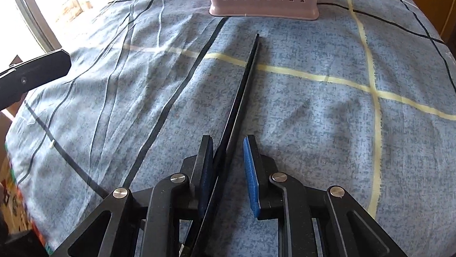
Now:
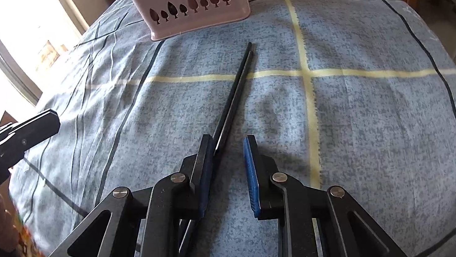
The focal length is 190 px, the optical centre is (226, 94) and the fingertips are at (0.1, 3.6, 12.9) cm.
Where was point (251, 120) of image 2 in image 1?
[327, 124]
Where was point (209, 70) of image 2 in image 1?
[283, 63]
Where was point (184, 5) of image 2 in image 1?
out of view
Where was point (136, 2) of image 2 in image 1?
out of view
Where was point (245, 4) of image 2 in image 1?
[315, 6]
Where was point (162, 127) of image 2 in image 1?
[228, 113]
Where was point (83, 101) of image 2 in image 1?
[118, 61]
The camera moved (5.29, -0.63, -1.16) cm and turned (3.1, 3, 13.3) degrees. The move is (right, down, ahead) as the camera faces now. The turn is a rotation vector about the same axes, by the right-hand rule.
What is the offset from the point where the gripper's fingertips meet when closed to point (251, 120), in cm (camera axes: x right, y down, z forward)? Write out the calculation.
In image 1: (327, 124)
Lens distortion: too large to triangulate
Depth: about 13.7 cm
Right of the camera = (x - centre x) * depth / focal length = (251 - 226) * 13.7 / 190 = 1.8 cm
Down from the camera = (y - centre y) * depth / focal length = (120 - 94) * 13.7 / 190 = 1.9 cm
Offset = (right, down, depth) - fingertips = (1.8, 1.9, 13.7) - (0.1, 3.6, 12.9) = (1.7, -1.7, 0.8) cm
Is that point where the fingertips would close? maybe
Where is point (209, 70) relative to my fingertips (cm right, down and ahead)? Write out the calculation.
In image 1: (283, 63)
Lens distortion: small
Corrected for the turn = (283, 63) rotated by (-3.1, -3, -13.3) degrees = (265, 63)
Parallax in x = 265 - 209 = 56 px
Pixels from centre = 265 - 226 = 39 px
Depth = (focal length * move right - pixels from centre * move ahead) / parallax = (190 * 5.29 - 39 * (-1.16)) / 56 = (1005.1 - (-45.24)) / 56 = 1050.34 / 56 = 18.8 cm
Right of the camera = (x - centre x) * depth / focal length = (209 - 226) * 18.8 / 190 = -1.7 cm
Down from the camera = (y - centre y) * depth / focal length = (70 - 94) * 18.8 / 190 = -2.4 cm
Offset = (right, down, depth) - fingertips = (-1.7, -2.4, 18.8) - (0.1, 3.6, 12.9) = (-1.8, -6.0, 5.9) cm
Is that point where the fingertips would close? no
